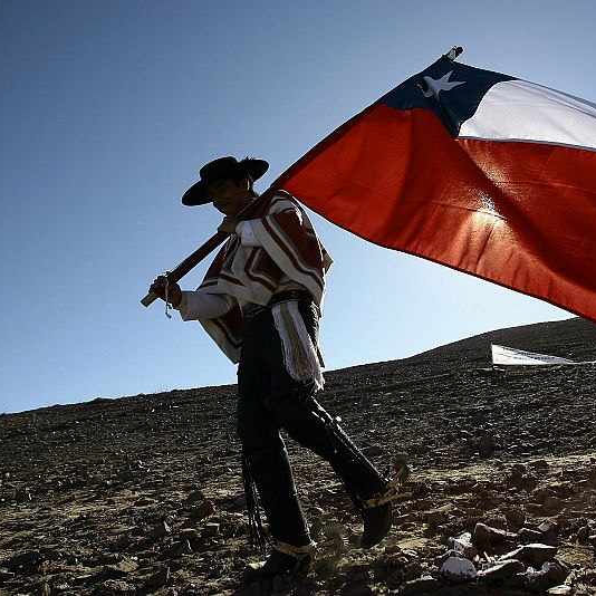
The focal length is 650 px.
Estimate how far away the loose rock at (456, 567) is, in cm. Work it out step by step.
Edge pixels: (440, 566), (477, 571)
True size ≈ 13.0 cm
Apparent size = √((477 − 440)² + (571 − 566)²) = 37 px
Depth = focal length × true size / apparent size = 650 × 13.0 / 37 = 228.4 cm
